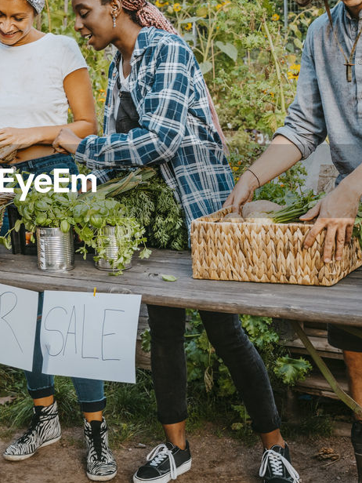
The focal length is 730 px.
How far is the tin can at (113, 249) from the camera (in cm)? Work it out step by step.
Edges: (114, 226), (114, 272)
Actual size ~ 14.1 cm
Apparent size = 272 - 226 = 46 px
Depth = focal length * actual size / apparent size = 730 * 14.1 / 46 = 223.8 cm
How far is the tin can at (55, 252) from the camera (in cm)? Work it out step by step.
Edges: (55, 227), (55, 272)
Actual size ~ 13.8 cm
Apparent size = 272 - 227 = 45 px
Depth = focal length * actual size / apparent size = 730 * 13.8 / 45 = 223.9 cm
